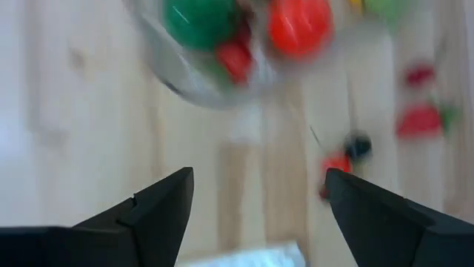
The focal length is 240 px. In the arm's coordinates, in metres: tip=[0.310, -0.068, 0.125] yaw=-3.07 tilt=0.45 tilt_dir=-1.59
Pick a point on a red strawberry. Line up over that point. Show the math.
Red strawberry: pixel (420, 124)
Spot straight below the gripper: (244, 169)
Offset right in the picture ~ 0.154 m
Offset up in the picture ~ 0.038 m
Picture right, in the arm's axes = (cos(yaw), sin(yaw)) = (cos(-3.07), sin(-3.07)) = (-0.997, -0.072)
Picture up, in the arm's axes = (-sin(yaw), cos(yaw)) = (0.072, -0.997)
Move = offset right * picture right + offset up * picture up = 0.154 * (-0.997, -0.072) + 0.038 * (0.072, -0.997) = (-0.151, -0.049) m
Goal = tip + move = (0.310, -0.068) + (-0.151, -0.049) = (0.159, -0.117) m
Length of the move = sqrt((-0.151)**2 + (-0.049)**2) = 0.159 m
Lined up before moving (within 0.02 m)? 0.159 >= 0.02, so no
